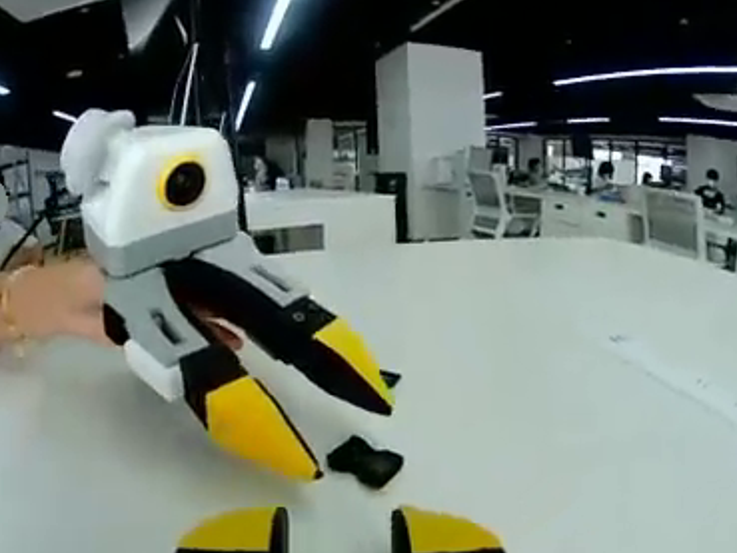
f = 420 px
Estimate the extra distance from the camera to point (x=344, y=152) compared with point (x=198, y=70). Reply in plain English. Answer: About 513.8 centimetres.
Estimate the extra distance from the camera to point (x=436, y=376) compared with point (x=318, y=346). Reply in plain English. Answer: About 5.8 centimetres.
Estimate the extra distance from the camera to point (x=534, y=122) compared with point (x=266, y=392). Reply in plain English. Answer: About 542.4 centimetres.
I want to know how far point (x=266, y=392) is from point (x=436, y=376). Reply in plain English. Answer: Best guess: 12.3 centimetres.
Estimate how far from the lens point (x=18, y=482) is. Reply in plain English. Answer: About 12.8 centimetres.
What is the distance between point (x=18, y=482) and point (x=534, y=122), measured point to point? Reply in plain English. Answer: About 648.9 centimetres, straight-line.
